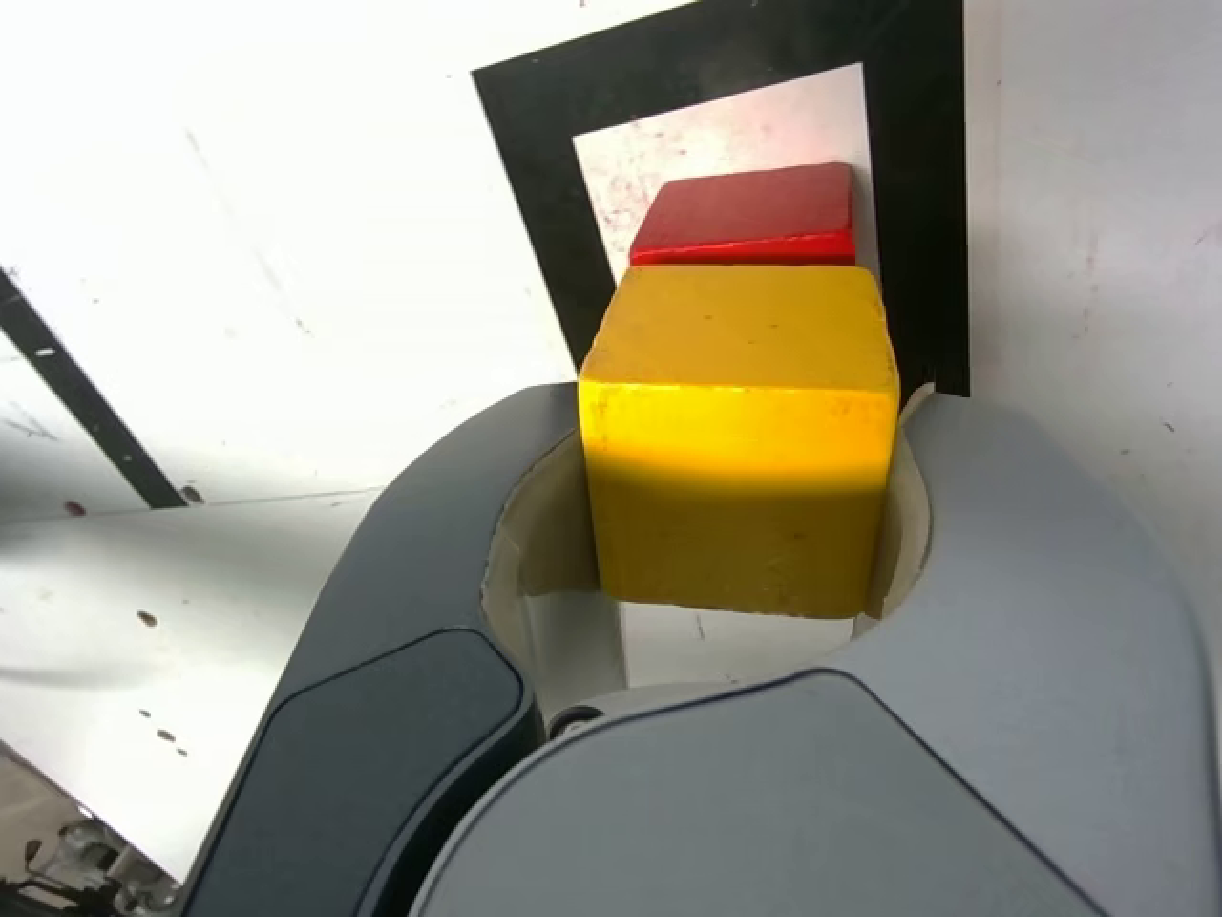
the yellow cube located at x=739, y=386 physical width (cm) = 3.9
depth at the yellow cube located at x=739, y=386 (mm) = 91
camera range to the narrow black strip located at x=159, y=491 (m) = 0.277
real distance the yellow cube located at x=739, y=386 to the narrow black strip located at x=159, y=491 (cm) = 26.2
